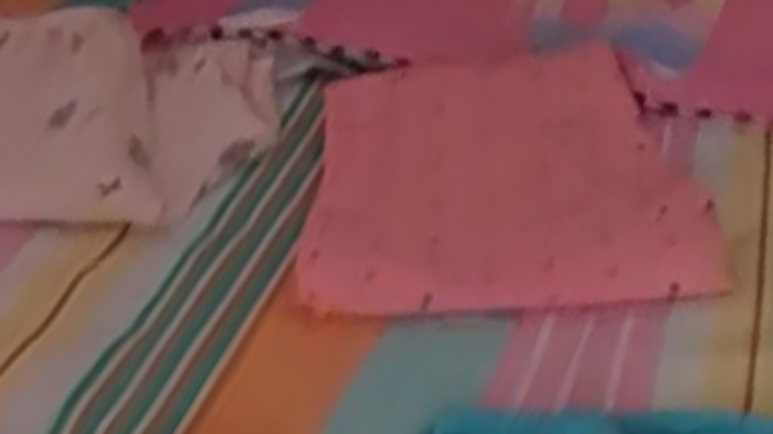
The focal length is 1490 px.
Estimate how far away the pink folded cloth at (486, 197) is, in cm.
81.0
